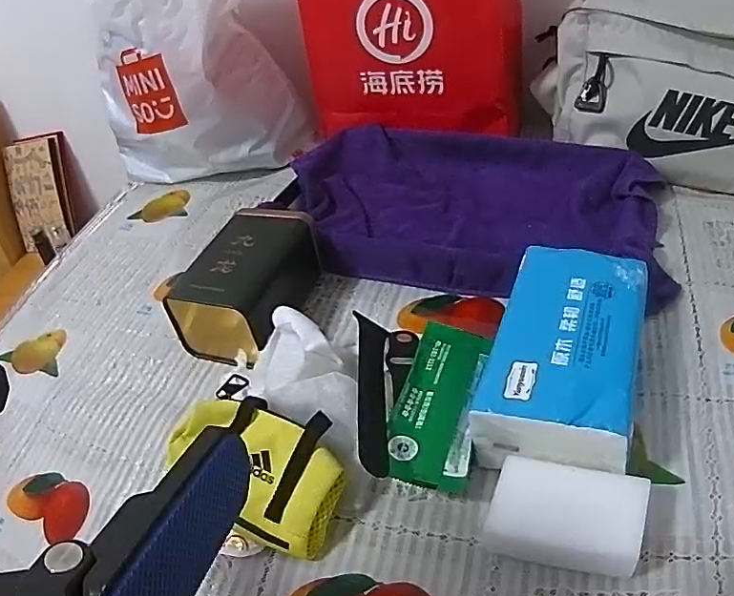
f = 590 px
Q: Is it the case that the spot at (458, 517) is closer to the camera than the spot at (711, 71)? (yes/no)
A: Yes.
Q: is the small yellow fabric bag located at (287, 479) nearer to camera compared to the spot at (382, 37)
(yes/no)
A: Yes.
